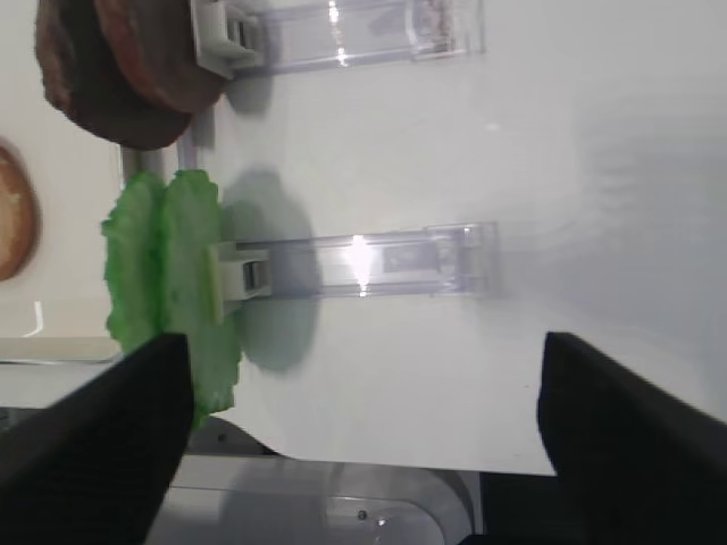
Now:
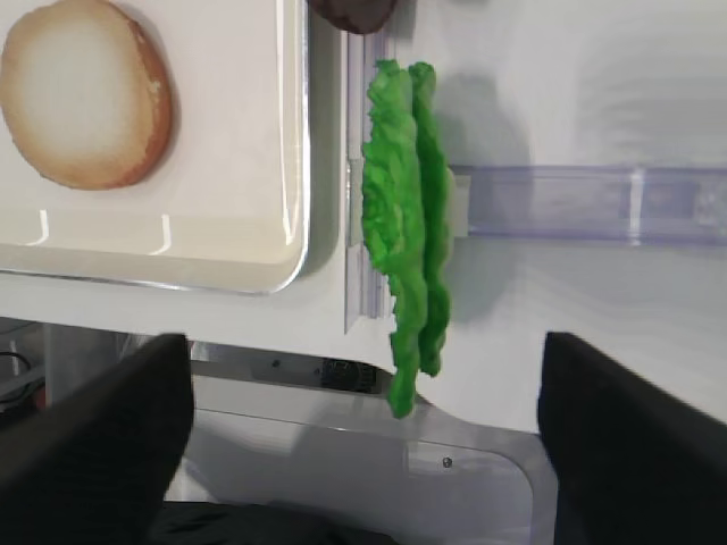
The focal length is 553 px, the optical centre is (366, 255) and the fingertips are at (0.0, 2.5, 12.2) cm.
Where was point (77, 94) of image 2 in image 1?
out of view
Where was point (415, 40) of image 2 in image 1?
[216, 148]
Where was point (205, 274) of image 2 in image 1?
[66, 348]
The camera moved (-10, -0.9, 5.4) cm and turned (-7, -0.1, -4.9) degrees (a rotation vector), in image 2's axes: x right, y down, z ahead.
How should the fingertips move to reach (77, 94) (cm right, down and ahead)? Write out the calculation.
Same point in image 1: out of view, so can't triangulate
Depth by eye ≈ 28.2 cm
Right of the camera ≈ -14.6 cm
Down from the camera ≈ -8.1 cm
Offset = (right, down, depth) - fingertips = (-14.6, -8.1, 28.2) - (0.0, 2.5, 12.2) = (-14.6, -10.6, 16.0) cm
Would closing now pinch that exact spot? no
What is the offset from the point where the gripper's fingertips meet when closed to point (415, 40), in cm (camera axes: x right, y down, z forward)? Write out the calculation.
Same point in image 1: (216, 148)
Lens distortion: small
With the camera's turn undone = (216, 148) rotated by (7, 0.1, 4.9) degrees = (225, 63)
Shift in x = 225 - 415 = -190 px
Pixels from centre = 225 - 366 = -141 px
Depth = (focal length × move right - pixels from centre × move ahead) / shift = (553 × (-10) - (-141) × 5.4) / (-190) = (-5530 - (-761.4)) / (-190) = -4768.6 / (-190) = 25.1 cm
Right of the camera = (x - centre x) × depth / focal length = (415 - 366) × 25.1 / 553 = 2.2 cm
Down from the camera = (y - centre y) × depth / focal length = (40 - 255) × 25.1 / 553 = -9.8 cm
Offset = (right, down, depth) - fingertips = (2.2, -9.8, 25.1) - (0.0, 2.5, 12.2) = (2.2, -12.3, 12.9) cm
Would closing now pinch that exact spot? no
